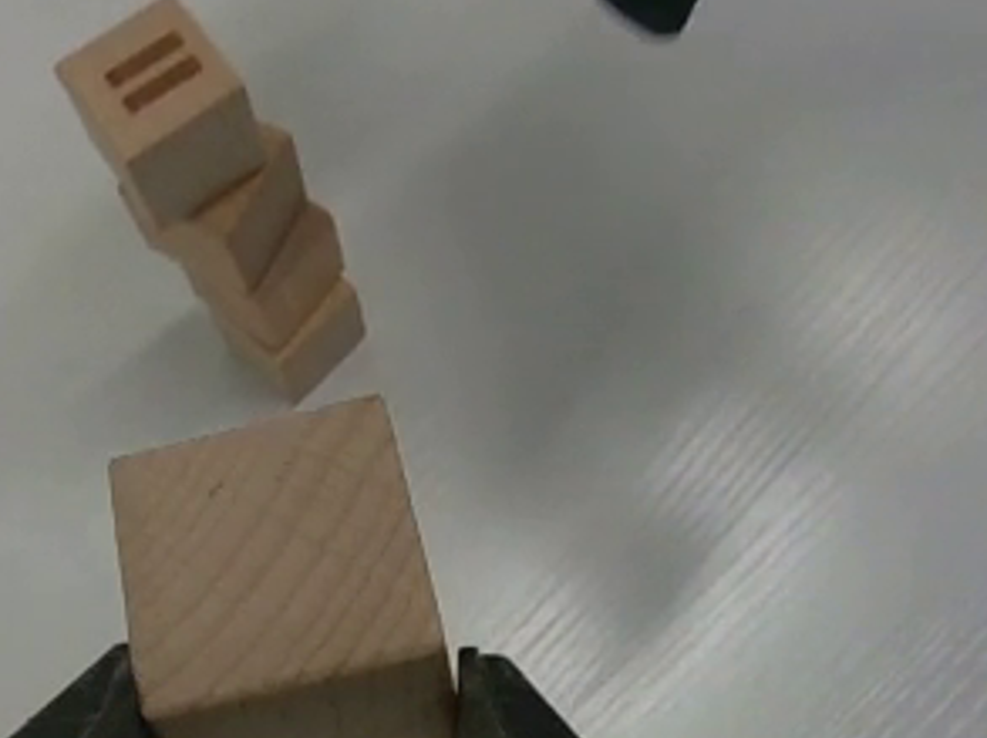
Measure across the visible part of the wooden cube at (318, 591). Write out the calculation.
Real size ~ 2.9 cm
Edge pixels: (128, 638), (426, 566)
Apparent size = sqrt((426 - 128)**2 + (638 - 566)**2) = 307 px
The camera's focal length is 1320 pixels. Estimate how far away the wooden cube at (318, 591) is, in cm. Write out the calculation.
Depth = focal length * real size / apparent size = 1320 * 2.9 / 307 = 12.5 cm
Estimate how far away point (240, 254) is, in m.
0.304
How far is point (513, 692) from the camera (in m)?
0.129
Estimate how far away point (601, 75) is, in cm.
39.3
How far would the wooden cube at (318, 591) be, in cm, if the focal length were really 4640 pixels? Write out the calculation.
Depth = focal length * real size / apparent size = 4640 * 2.9 / 307 = 43.8 cm
